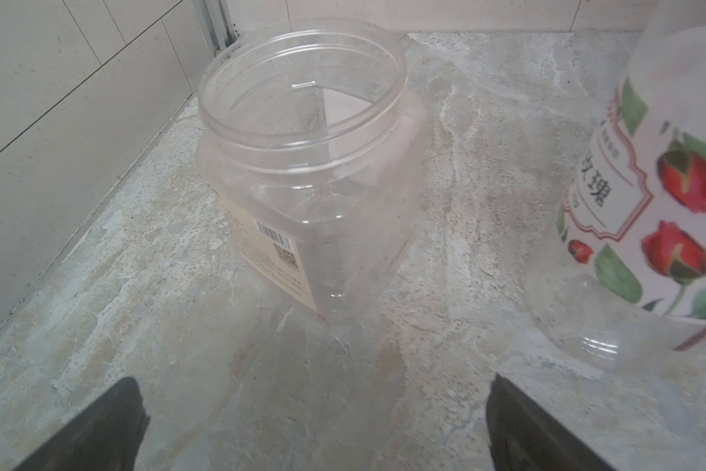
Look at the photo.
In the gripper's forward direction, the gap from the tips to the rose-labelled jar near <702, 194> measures 0.6 in.
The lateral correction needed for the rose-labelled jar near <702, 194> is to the right.
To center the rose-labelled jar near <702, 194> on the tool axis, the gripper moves 3.8 in to the right and 1.8 in up.
